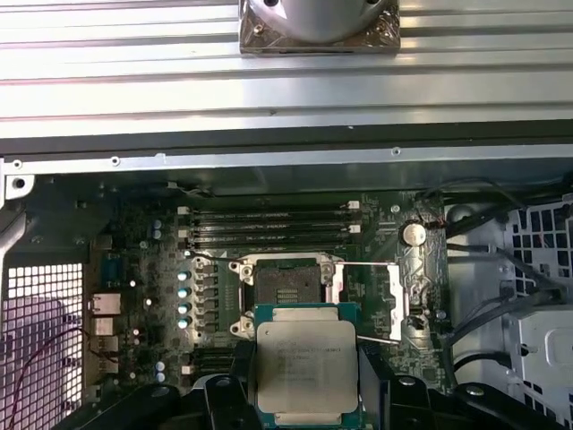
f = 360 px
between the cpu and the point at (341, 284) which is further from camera the point at (341, 284)
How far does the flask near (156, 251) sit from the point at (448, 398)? no flask in view
